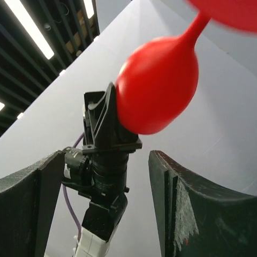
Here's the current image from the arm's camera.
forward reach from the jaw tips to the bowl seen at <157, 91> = 5.7 cm.
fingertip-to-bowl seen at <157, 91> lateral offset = 4.3 cm to the right.
